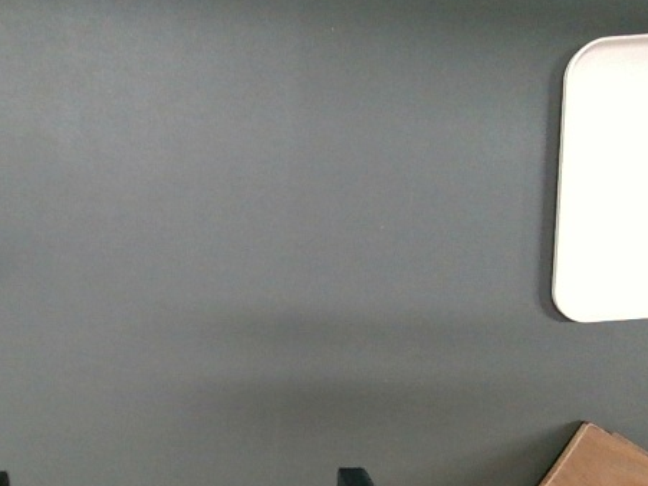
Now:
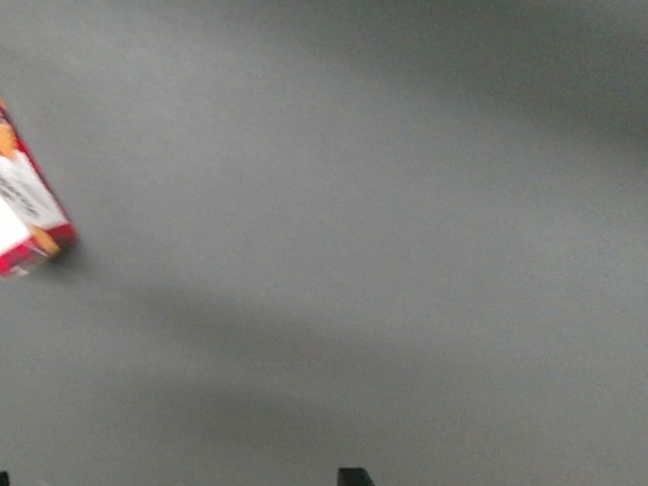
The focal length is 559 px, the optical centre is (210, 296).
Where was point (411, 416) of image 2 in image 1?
[244, 339]
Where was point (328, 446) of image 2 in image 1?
[172, 385]
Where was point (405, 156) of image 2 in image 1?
[164, 85]
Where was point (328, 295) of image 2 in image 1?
[128, 237]
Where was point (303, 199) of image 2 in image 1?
[78, 149]
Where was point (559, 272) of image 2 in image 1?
[348, 165]
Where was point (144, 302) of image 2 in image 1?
out of view
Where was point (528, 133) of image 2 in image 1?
[276, 35]
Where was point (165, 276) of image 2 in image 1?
out of view
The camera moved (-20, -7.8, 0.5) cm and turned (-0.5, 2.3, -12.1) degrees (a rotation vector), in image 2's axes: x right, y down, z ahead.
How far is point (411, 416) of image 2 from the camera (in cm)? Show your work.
Match in image 1: (244, 339)
Lens distortion: small
With the camera's turn undone = (244, 339) rotated by (0.5, -2.3, 12.1) degrees = (212, 338)
Disparity in x = 212 - 411 = -199 px
Pixels from centre = 212 - 210 = 2 px
Depth = (focal length × move right - pixels from centre × move ahead) / disparity = (559 × (-20) - 2 × 0.5) / (-199) = (-11180 - 1) / (-199) = -11181 / (-199) = 56.2 cm
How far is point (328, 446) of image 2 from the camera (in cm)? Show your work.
Match in image 1: (172, 385)
Lens distortion: small
With the camera's turn undone = (172, 385) rotated by (0.5, -2.3, 12.1) degrees = (132, 368)
Disparity in x = 132 - 328 = -196 px
Pixels from centre = 132 - 210 = -78 px
Depth = (focal length × move right - pixels from centre × move ahead) / disparity = (559 × (-20) - (-78) × 0.5) / (-196) = (-11180 - (-39)) / (-196) = -11141 / (-196) = 56.8 cm
